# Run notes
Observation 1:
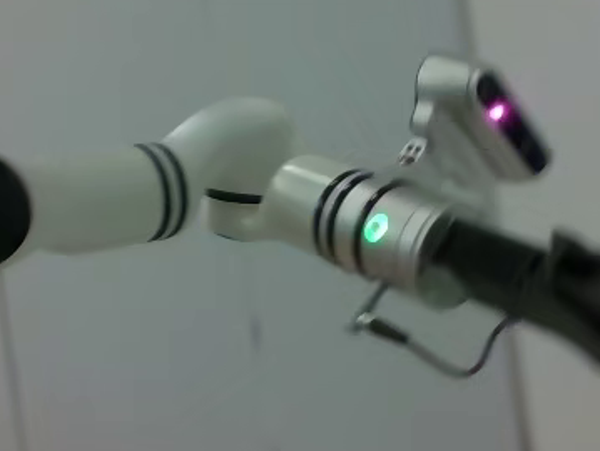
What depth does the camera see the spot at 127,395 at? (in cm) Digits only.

147

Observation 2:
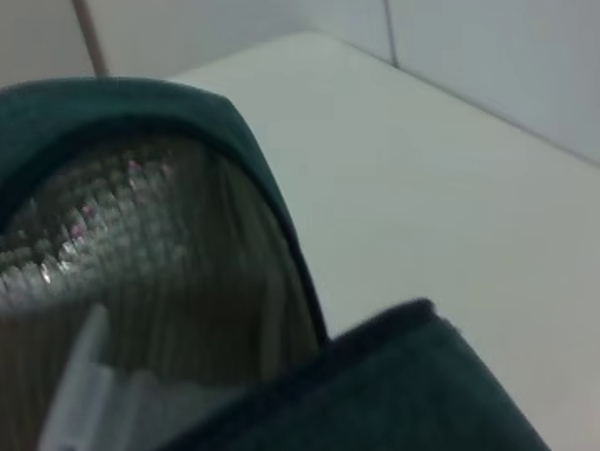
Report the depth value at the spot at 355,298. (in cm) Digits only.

48

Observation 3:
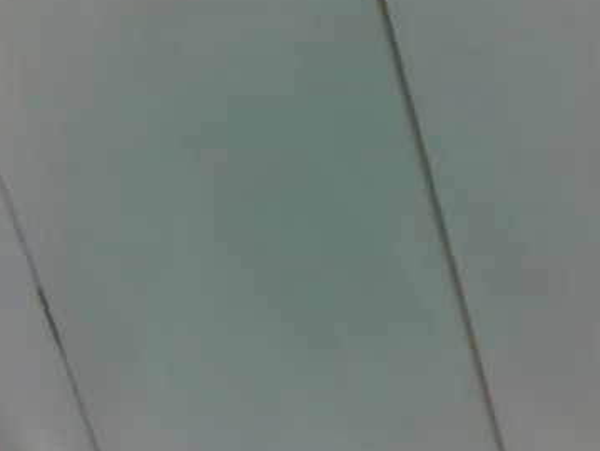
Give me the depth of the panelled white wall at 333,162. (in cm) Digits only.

50

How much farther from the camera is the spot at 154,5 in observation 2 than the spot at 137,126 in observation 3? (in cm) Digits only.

45

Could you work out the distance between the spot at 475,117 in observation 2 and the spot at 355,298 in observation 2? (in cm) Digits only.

18

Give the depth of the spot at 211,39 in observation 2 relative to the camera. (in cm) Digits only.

94

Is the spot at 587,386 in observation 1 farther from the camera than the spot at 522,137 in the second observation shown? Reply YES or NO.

YES.

